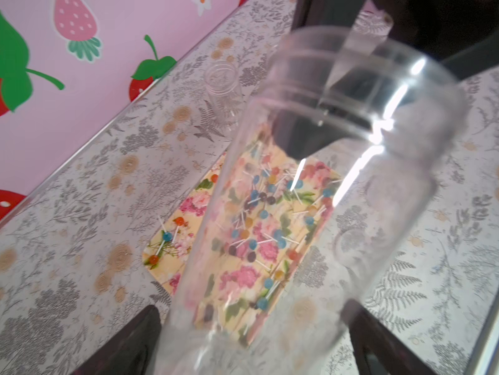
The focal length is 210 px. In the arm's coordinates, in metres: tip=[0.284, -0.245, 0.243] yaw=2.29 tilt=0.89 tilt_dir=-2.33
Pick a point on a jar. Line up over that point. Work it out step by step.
Jar: at (311, 167)
Going straight down, the gripper lands at: (275, 299)
Error right in the image ≈ 0.021 m
Error up in the image ≈ 0.035 m
Image right, in the arm's axes = (cos(yaw), sin(yaw)) = (cos(2.29), sin(2.29)) = (-0.659, 0.752)
Image up, in the arm's axes = (-sin(yaw), cos(yaw)) = (-0.752, -0.659)
Move = error right × image right + error up × image up = 0.021 × (-0.659, 0.752) + 0.035 × (-0.752, -0.659) = (-0.040, -0.007) m
Target = tip + move = (0.284, -0.245) + (-0.040, -0.007) = (0.244, -0.252) m
Length of the move = √((-0.040)² + (-0.007)²) = 0.041 m
Lined up already (within 0.02 m)? 0.041 ≥ 0.02, so no
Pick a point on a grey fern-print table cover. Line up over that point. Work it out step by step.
Grey fern-print table cover: at (59, 283)
Going straight down, the gripper lands at: (275, 299)
Error right in the image ≈ -0.360 m
Error up in the image ≈ 0.026 m
Image right, in the arm's axes = (cos(yaw), sin(yaw)) = (cos(2.29), sin(2.29)) = (-0.659, 0.752)
Image up, in the arm's axes = (-sin(yaw), cos(yaw)) = (-0.752, -0.659)
Move = error right × image right + error up × image up = -0.360 × (-0.659, 0.752) + 0.026 × (-0.752, -0.659) = (0.218, -0.288) m
Target = tip + move = (0.284, -0.245) + (0.218, -0.288) = (0.502, -0.533) m
Length of the move = √(0.218² + (-0.288)²) = 0.361 m
Lined up already (within 0.02 m)? 0.361 ≥ 0.02, so no
